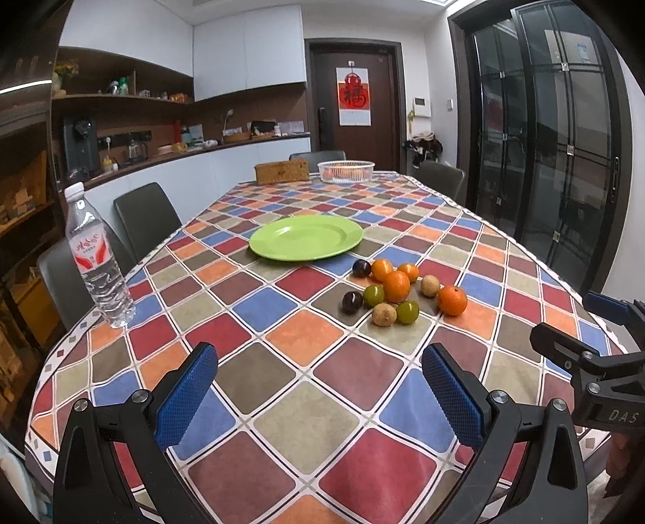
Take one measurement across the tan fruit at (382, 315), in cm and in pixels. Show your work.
Real size ~ 2.8 cm
Opposite edges: (371, 315), (396, 315)
Size in the image = 396 - 371 = 25 px
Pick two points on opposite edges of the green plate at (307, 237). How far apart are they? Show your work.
Real size ~ 21.7 cm
Opposite edges: (249, 240), (362, 235)
Size in the image = sqrt((362 - 249)**2 + (240 - 235)**2) = 113 px
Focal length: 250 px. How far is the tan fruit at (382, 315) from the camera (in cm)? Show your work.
Distance from the camera = focal length * real size / size in the image = 250 * 2.8 / 25 = 28.0 cm
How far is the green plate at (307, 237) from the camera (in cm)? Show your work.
Distance from the camera = focal length * real size / size in the image = 250 * 21.7 / 113 = 48.0 cm
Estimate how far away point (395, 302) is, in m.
0.30
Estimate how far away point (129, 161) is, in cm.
120.8
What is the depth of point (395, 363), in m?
0.23
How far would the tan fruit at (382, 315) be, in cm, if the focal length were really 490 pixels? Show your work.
Distance from the camera = focal length * real size / size in the image = 490 * 2.8 / 25 = 54.9 cm
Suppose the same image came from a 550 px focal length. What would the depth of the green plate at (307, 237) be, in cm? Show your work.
Distance from the camera = focal length * real size / size in the image = 550 * 21.7 / 113 = 105.6 cm
